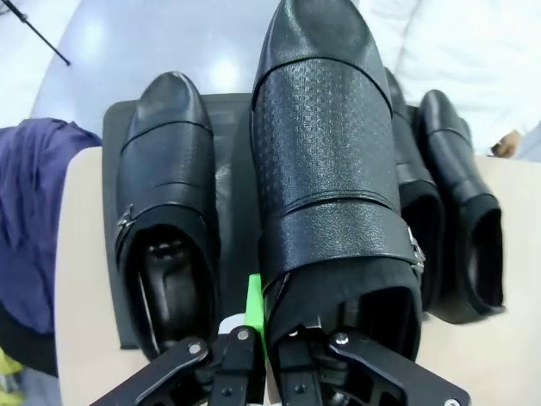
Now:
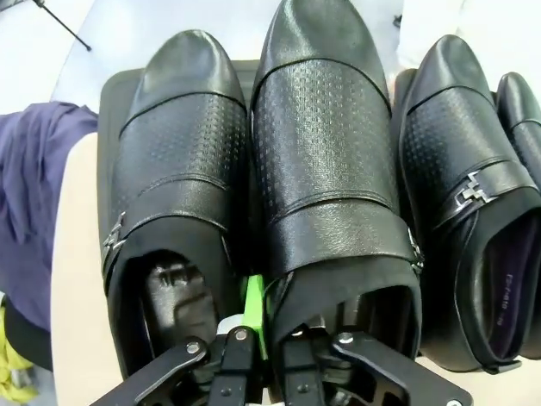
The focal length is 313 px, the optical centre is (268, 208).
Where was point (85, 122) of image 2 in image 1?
[75, 138]
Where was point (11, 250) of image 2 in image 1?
[4, 255]
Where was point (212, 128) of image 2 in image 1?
[189, 147]
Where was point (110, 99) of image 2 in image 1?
[110, 124]
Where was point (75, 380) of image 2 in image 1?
[76, 354]
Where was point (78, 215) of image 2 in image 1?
[79, 216]
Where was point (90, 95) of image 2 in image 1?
[70, 108]
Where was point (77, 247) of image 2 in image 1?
[78, 242]
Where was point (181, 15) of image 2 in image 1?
[157, 30]
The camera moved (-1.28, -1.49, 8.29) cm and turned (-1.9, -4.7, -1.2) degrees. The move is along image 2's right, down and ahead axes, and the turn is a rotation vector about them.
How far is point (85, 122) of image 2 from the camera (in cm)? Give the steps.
Match in image 1: (75, 138)
Lens distortion: too large to triangulate
Depth by eye ≈ 49.6 cm
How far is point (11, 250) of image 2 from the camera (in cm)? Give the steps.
Match in image 1: (4, 255)
Lens distortion: too large to triangulate
Depth by eye ≈ 57.4 cm
